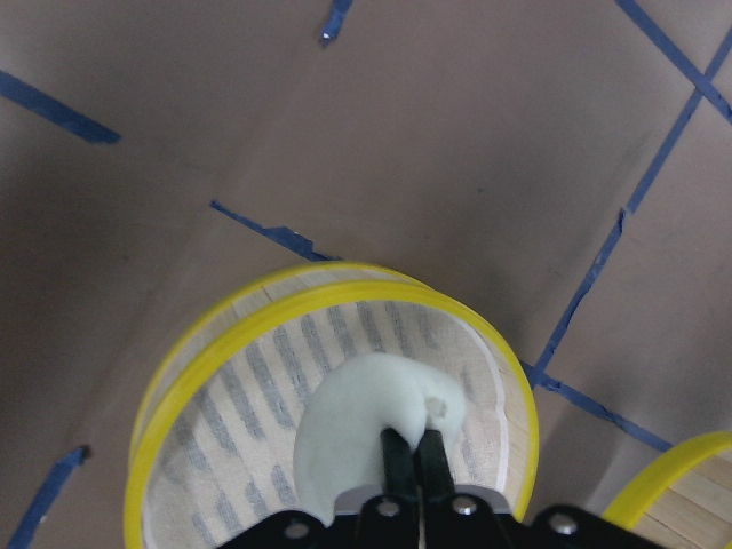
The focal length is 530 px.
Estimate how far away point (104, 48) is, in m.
0.246
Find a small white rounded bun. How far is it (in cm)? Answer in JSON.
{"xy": [380, 391], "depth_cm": 17.4}
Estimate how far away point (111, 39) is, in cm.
24.6
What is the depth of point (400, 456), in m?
0.140
